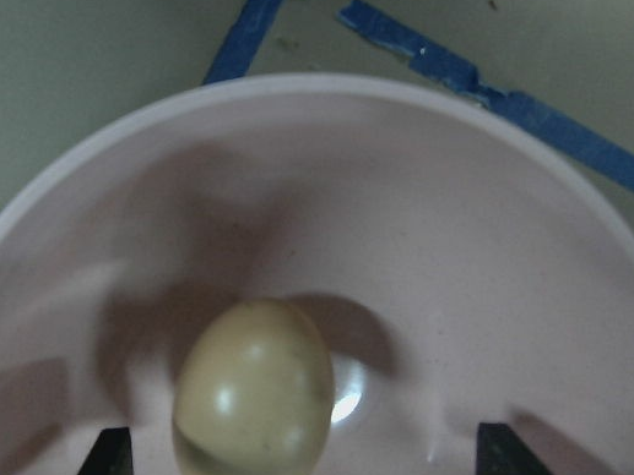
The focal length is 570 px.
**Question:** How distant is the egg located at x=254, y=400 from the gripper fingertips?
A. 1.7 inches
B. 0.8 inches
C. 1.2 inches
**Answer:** C

